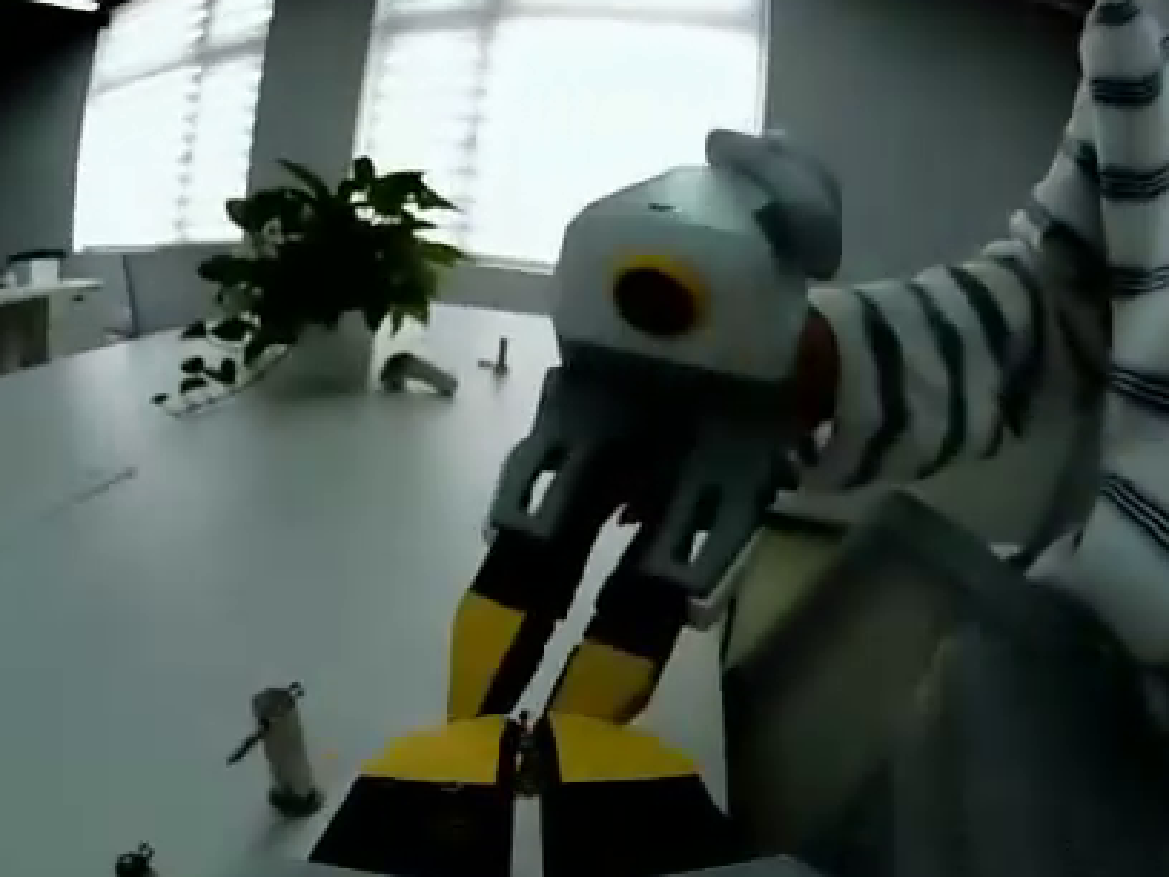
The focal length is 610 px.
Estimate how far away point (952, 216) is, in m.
1.855
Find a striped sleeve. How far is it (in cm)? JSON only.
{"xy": [949, 351], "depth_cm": 23.2}
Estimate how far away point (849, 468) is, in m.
0.237
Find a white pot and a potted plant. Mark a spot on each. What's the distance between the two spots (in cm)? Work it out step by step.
White pot: pixel (333, 359), depth ≈ 89.7 cm
Potted plant: pixel (339, 259), depth ≈ 84.4 cm
Gap in the image plane ≈ 14.5 cm
Depth gap = 89.7 − 84.4 = 5.3 cm
Total distance = √(gap in the image plane² + depth gap²) = √(14.5² + 5.3²) = 15.4 cm
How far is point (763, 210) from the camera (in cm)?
14.8
